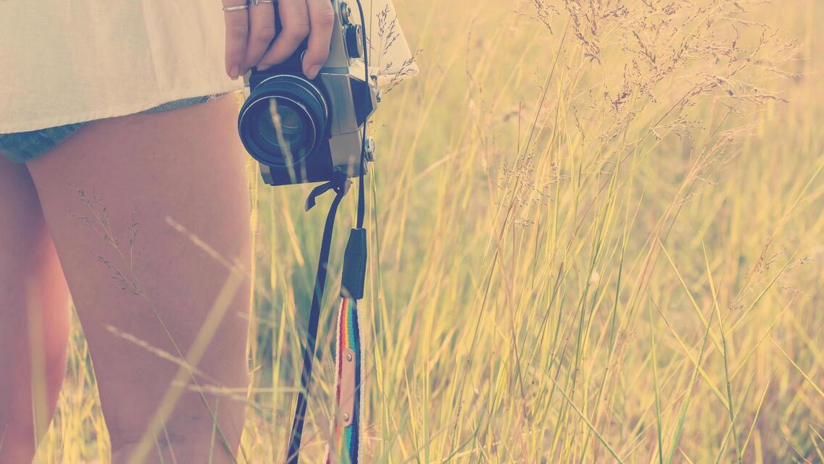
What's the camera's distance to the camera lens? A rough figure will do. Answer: That's 34 inches.
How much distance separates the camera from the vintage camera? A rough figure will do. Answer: Depth: 33 inches.
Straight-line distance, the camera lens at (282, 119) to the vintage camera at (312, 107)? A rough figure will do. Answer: Roughly 1 inch in a straight line.
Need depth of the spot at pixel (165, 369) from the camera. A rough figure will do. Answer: It's roughly 35 inches from the lens.
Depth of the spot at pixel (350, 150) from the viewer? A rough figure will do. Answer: Estimated at 35 inches.
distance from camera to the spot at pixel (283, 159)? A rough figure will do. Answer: It's roughly 34 inches from the lens.
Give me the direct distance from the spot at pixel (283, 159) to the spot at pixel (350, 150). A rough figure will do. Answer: Roughly 2 inches in a straight line.
